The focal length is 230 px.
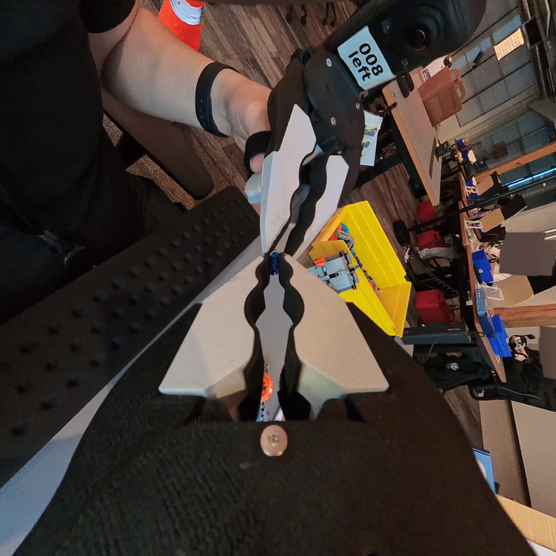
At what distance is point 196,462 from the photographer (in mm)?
47

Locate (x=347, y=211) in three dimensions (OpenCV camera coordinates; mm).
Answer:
(185, -178, 623)

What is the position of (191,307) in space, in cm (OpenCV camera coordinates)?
(-3.4, 1.2, 9.3)

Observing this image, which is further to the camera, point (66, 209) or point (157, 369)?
point (66, 209)

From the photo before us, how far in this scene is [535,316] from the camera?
105.00 inches

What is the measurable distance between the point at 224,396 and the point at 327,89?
21.1 centimetres

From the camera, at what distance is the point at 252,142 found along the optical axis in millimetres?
176

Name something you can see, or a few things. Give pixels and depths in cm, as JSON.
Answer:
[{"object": "grey assembly", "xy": [334, 270], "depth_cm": 42.9}, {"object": "yellow bin", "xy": [379, 270], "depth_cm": 69.4}]

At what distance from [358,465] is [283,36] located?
3.293m

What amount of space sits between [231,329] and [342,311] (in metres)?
0.043

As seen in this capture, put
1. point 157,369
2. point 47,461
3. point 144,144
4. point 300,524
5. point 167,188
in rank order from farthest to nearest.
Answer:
point 167,188 → point 144,144 → point 47,461 → point 157,369 → point 300,524

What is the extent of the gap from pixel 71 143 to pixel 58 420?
0.241 meters

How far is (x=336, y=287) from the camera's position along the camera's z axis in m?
0.434

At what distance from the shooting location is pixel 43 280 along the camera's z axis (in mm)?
225

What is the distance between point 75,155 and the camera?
209mm

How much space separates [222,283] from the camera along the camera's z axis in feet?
1.224

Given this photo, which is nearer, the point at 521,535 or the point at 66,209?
the point at 521,535

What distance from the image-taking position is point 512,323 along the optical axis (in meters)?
2.841
